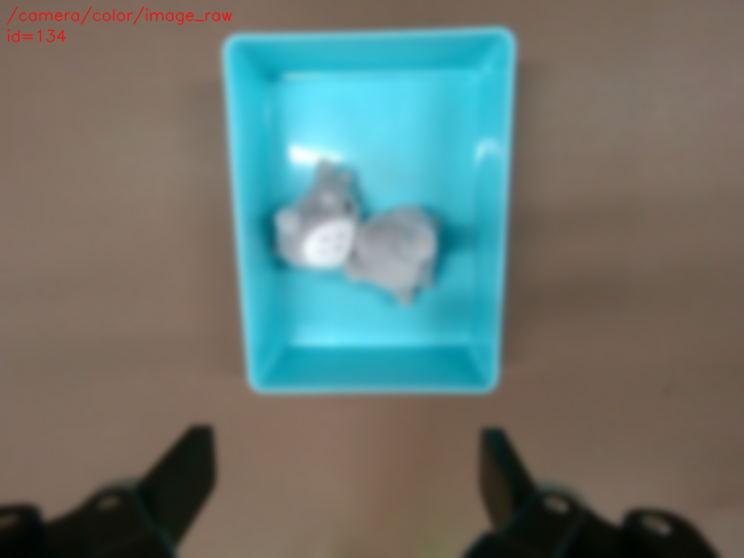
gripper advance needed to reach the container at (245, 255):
263 millimeters
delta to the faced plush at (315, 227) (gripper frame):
47 millimeters to the left, 92 millimeters up, 271 millimeters forward
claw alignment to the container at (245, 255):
111 millimeters to the left, 66 millimeters up
